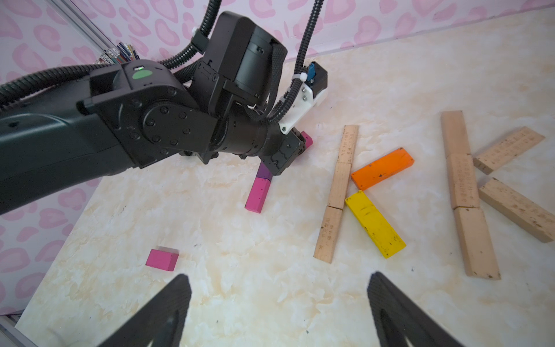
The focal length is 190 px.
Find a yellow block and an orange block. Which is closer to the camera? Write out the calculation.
Yellow block: pixel (382, 234), depth: about 26.7 cm
Orange block: pixel (397, 160), depth: about 30.3 cm
Compare the depths: 26.7 < 30.3
Closer: yellow block
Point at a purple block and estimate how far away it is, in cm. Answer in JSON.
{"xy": [263, 174], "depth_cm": 37.8}
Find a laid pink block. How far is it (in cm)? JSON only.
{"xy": [162, 260], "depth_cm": 36.8}
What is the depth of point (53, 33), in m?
0.543
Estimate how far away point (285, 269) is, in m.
0.303
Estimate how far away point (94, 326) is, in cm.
37.5
